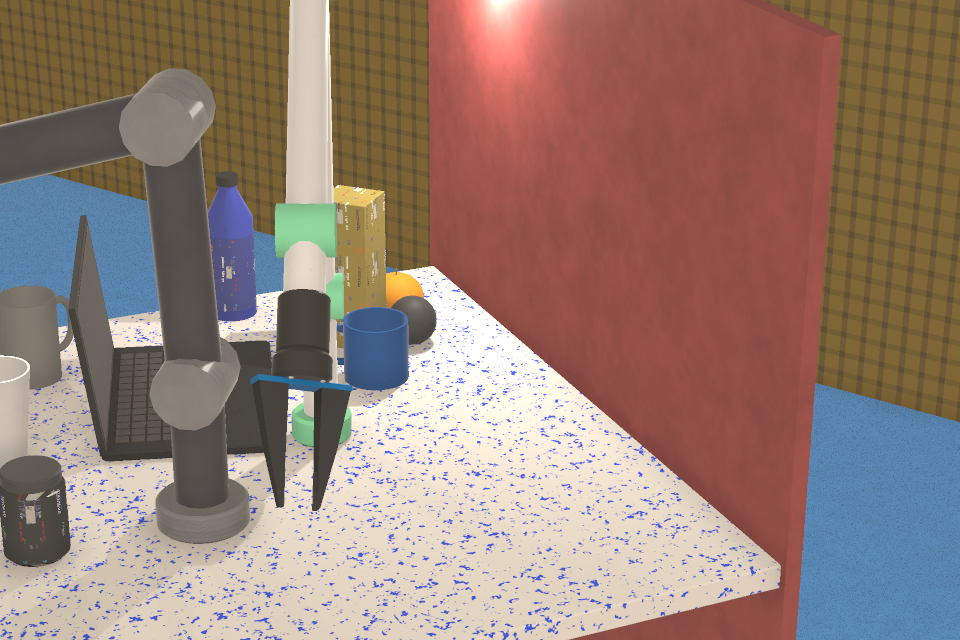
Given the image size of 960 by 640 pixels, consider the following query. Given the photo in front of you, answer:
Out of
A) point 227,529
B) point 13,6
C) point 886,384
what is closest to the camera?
point 227,529

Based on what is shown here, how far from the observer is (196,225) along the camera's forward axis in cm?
217.0

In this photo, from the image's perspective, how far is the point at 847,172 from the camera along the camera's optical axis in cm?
457.2

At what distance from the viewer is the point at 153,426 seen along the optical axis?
8.303ft

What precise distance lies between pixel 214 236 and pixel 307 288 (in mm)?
778

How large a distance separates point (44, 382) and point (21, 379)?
0.23m

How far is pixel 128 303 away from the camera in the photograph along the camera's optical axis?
5.22 metres

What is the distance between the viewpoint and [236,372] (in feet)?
7.49

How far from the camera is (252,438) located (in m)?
2.50

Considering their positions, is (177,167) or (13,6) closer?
(177,167)

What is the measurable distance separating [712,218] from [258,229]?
3540mm

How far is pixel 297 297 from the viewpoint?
2.06 m

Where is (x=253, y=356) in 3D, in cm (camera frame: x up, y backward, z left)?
(-4.8, -272.6, 30.0)

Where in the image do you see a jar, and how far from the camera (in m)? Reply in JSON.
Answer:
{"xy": [34, 511], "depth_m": 2.209}

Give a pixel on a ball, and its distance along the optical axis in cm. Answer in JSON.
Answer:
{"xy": [417, 318], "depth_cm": 275.4}

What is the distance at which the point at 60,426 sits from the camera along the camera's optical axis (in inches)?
100.75

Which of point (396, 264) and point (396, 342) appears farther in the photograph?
point (396, 264)

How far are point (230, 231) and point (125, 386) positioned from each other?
0.962 ft

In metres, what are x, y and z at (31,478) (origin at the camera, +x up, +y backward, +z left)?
(-0.170, -2.207, 0.482)
